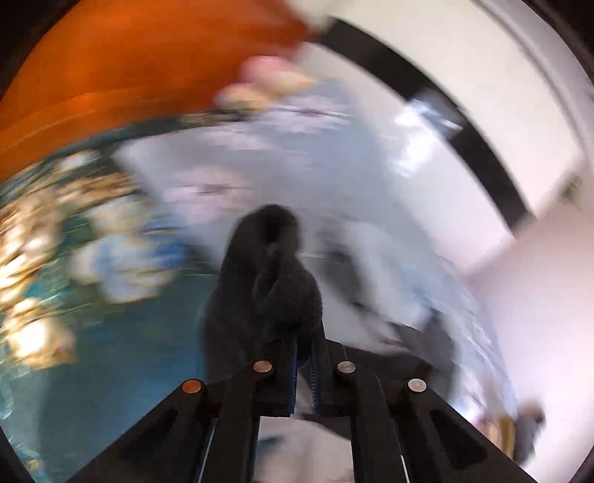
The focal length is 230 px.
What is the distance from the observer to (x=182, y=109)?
584 millimetres

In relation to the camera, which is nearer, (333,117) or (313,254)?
(313,254)

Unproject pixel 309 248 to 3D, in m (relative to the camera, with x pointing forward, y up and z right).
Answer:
(0.414, 0.013, 0.023)

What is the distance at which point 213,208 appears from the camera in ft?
1.084

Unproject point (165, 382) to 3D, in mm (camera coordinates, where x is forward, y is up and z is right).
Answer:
(202, -149, -152)

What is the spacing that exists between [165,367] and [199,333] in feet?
0.225

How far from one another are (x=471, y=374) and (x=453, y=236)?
3.902ft

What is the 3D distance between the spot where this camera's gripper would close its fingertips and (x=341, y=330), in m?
0.252

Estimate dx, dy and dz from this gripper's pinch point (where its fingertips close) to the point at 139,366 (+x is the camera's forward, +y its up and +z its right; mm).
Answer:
(63, -95, -182)

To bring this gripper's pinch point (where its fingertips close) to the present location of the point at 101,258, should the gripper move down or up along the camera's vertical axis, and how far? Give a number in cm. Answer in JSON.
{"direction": "up", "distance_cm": 3.1}

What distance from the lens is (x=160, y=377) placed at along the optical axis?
7.96 inches

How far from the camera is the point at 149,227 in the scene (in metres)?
0.309

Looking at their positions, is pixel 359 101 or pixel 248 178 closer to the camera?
pixel 248 178

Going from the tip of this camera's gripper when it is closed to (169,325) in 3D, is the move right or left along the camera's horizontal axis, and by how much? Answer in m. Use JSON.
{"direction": "left", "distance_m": 0.162}

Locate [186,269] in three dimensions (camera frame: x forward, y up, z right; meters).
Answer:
(0.313, -0.022, -0.164)

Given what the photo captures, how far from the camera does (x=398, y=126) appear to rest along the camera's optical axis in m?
1.139

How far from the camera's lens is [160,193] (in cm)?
32.3

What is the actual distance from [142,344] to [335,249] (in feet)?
1.231

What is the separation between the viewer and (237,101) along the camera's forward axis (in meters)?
0.661

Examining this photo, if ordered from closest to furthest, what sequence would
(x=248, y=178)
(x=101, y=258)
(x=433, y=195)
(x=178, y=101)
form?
(x=101, y=258) → (x=248, y=178) → (x=178, y=101) → (x=433, y=195)

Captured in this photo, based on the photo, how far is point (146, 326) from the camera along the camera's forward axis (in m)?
0.229

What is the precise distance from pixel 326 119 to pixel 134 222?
643 mm

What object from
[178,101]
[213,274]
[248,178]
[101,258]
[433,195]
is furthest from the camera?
[433,195]

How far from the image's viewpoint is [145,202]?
1.075 feet

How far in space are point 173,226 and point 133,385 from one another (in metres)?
0.257

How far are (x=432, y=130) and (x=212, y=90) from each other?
1238mm
